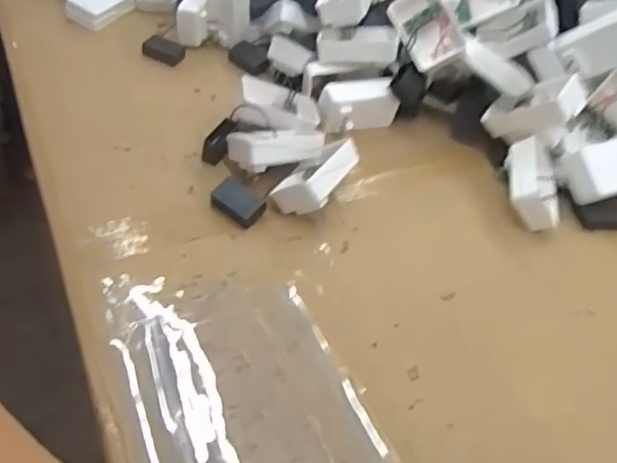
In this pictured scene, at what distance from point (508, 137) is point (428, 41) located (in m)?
0.135

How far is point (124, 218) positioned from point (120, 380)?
16.1 centimetres

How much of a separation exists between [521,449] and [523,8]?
50.1cm

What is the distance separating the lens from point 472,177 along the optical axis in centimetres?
67.2

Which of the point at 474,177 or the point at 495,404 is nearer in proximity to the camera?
the point at 495,404

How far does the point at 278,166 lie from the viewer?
1.990ft

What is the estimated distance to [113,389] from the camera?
43.9 cm

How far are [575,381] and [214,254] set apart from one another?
32.0cm

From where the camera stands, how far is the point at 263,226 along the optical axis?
1.885ft

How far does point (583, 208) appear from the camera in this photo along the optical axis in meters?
0.662

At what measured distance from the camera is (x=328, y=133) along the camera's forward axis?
67.1 cm

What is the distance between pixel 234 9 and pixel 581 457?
569 mm

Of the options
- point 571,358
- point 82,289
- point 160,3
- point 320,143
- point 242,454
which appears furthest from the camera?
point 160,3

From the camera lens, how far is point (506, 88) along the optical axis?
0.681m

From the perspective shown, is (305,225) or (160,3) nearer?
(305,225)

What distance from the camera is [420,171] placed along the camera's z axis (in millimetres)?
664

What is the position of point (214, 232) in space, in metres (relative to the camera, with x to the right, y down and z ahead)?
(-0.089, 0.000, 0.559)

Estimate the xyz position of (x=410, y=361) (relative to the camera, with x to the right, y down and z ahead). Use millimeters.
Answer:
(80, 104, 510)

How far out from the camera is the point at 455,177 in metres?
0.670

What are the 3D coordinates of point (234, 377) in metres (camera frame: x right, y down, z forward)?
(-0.058, 0.111, 0.469)

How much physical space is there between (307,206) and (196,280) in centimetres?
12.5

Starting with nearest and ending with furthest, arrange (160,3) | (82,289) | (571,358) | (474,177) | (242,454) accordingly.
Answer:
1. (242,454)
2. (82,289)
3. (571,358)
4. (474,177)
5. (160,3)
